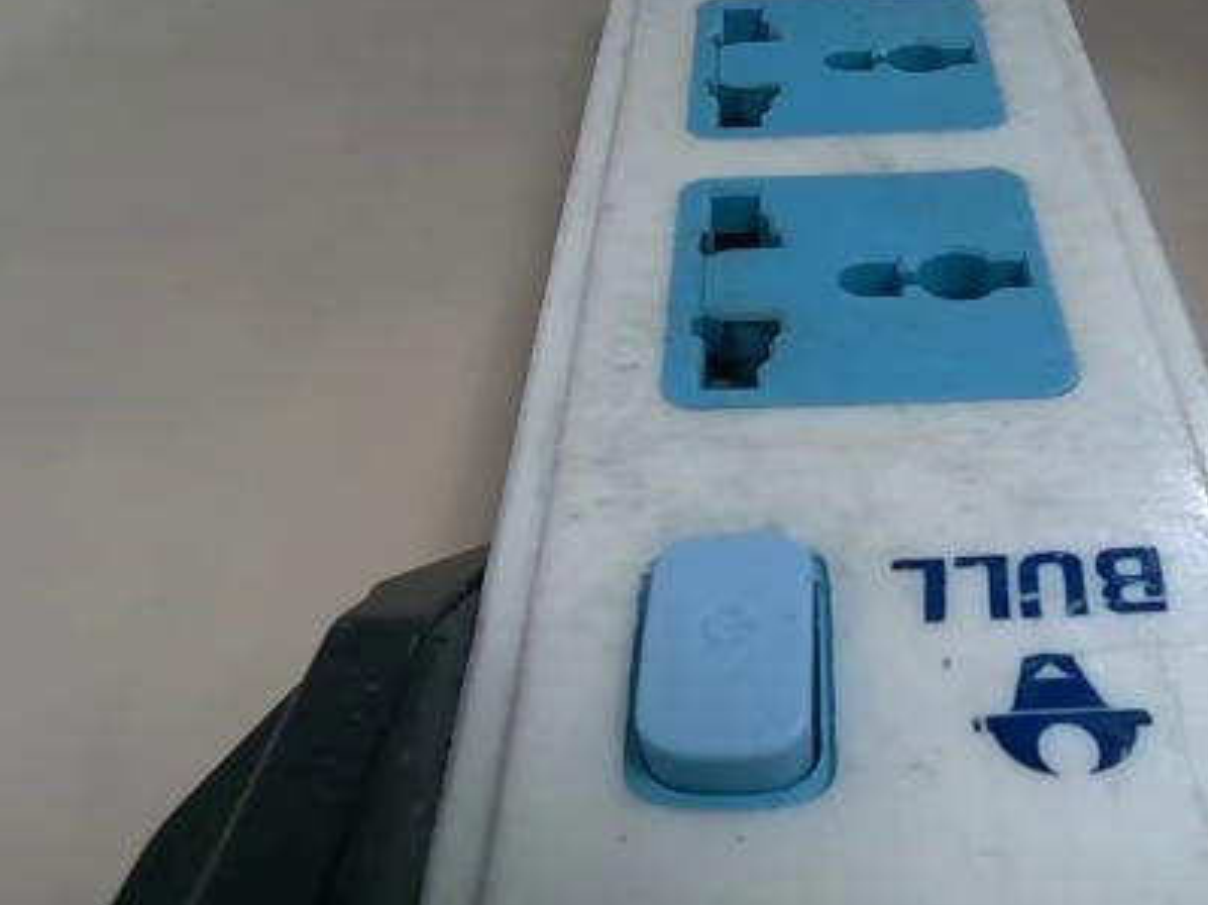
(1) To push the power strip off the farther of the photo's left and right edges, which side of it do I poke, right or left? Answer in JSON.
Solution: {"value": "right"}
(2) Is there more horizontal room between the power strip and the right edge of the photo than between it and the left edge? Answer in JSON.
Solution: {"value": "no"}
